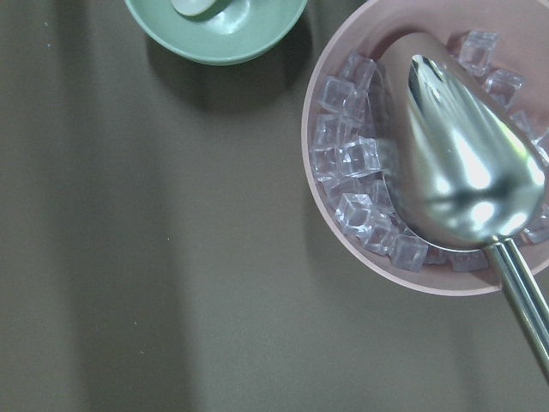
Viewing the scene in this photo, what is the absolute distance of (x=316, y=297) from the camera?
13.28 inches

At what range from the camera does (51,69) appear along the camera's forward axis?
1.054 feet

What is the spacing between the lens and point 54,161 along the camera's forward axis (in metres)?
0.323

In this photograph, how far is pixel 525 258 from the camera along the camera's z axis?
259mm

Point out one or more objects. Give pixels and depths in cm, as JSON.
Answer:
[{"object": "pink bowl", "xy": [326, 206], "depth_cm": 25.0}, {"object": "metal scoop", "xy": [455, 154], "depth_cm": 24.1}]

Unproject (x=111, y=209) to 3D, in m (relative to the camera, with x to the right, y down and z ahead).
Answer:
(-0.135, 0.004, 0.327)

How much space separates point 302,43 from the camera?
331 mm

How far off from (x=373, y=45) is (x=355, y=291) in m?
0.196

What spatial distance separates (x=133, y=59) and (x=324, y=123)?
172mm

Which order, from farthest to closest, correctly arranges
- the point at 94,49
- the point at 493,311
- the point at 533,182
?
the point at 493,311, the point at 94,49, the point at 533,182

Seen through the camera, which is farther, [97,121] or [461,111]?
[97,121]

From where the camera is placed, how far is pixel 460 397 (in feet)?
1.134

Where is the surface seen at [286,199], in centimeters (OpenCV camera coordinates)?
(1.0, -0.4, 33.4)

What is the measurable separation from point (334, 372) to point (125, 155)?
0.253 m

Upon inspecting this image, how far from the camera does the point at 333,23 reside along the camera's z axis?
1.088 feet

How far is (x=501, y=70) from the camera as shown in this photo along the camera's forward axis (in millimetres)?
291

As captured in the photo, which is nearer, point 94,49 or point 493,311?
point 94,49

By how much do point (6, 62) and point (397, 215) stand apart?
12.90 inches
